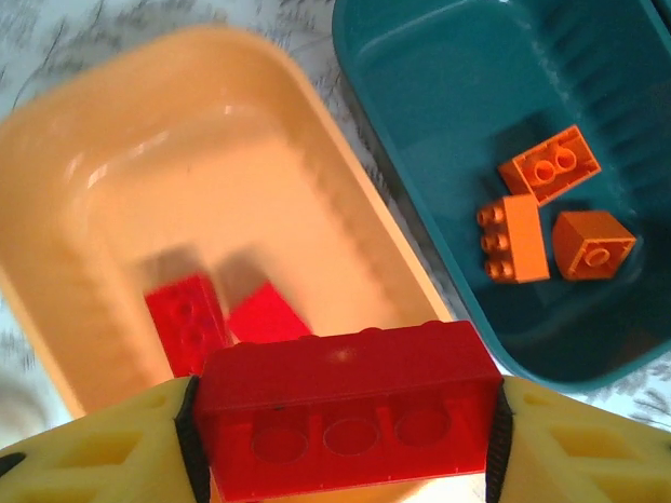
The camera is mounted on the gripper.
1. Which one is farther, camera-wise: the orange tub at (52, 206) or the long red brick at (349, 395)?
The orange tub sits farther back.
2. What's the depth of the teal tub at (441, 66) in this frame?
Somewhere near 27.2 centimetres.
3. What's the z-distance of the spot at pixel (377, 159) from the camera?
Somewhere near 25.7 centimetres.
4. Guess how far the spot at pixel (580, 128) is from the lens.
Roughly 27.4 centimetres from the viewpoint.
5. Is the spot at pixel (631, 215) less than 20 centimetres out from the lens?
Nope
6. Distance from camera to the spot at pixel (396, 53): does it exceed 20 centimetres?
Yep
